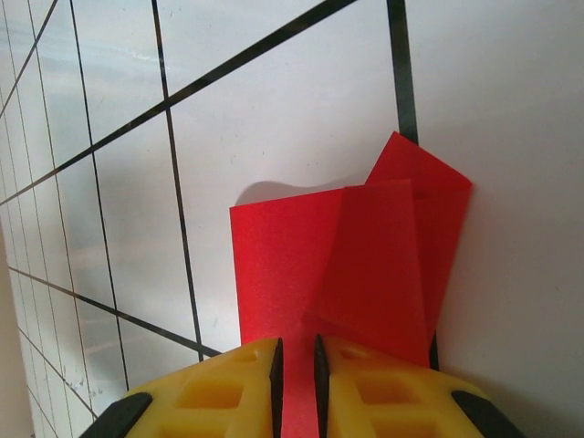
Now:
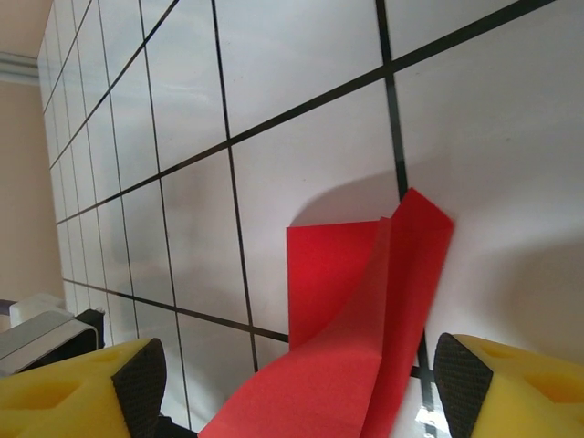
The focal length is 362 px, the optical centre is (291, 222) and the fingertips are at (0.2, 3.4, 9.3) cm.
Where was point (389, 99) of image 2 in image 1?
[389, 19]
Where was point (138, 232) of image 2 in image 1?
[73, 216]
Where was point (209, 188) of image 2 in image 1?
[146, 164]
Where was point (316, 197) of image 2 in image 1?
[280, 170]
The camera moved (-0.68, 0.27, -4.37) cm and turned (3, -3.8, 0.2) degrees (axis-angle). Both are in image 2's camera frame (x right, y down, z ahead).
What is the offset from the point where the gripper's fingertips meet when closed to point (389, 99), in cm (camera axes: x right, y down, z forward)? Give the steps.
Match in image 1: (389, 19)
Lens distortion: small
With the camera's turn undone = (389, 19) rotated by (-3, 3.8, -0.2) degrees = (411, 39)
Parallax in y = 39 − 99 = -60 px
Pixels from centre = 39 − 222 = -183 px
Depth = (focal length × move down − pixels from centre × move ahead) / parallax = (362 × 0.27 − (-183) × (-4.37)) / (-60) = (97.74 − 799.71) / (-60) = -701.97 / (-60) = 11.7 cm
Right of the camera = (x − centre x) × depth / focal length = (389 − 291) × 11.7 / 362 = 3.2 cm
Down from the camera = (y − centre y) × depth / focal length = (99 − 222) × 11.7 / 362 = -4.0 cm
From the fingertips = (right, down, depth) − fingertips = (3.2, -4.0, 11.7) − (0.2, 3.4, 9.3) = (3.0, -7.4, 2.4) cm
Would the fingertips close on that exact spot? no
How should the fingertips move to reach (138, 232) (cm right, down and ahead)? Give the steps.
Match in image 1: (73, 216)
Lens distortion: small
With the camera's turn undone = (73, 216) rotated by (-3, 3.8, -0.2) degrees = (104, 236)
Parallax in x = 104 − 138 = -34 px
Pixels from centre = 104 − 291 = -187 px
Depth = (focal length × move right − pixels from centre × move ahead) / parallax = (362 × (-0.68) − (-187) × (-4.37)) / (-34) = (-246.16 − 817.19) / (-34) = -1063.35 / (-34) = 31.3 cm
Right of the camera = (x − centre x) × depth / focal length = (138 − 291) × 31.3 / 362 = -13.2 cm
Down from the camera = (y − centre y) × depth / focal length = (232 − 222) × 31.3 / 362 = 0.9 cm
From the fingertips = (right, down, depth) − fingertips = (-13.2, 0.9, 31.3) − (0.2, 3.4, 9.3) = (-13.4, -2.5, 22.0) cm
Would the fingertips close on that exact spot? no
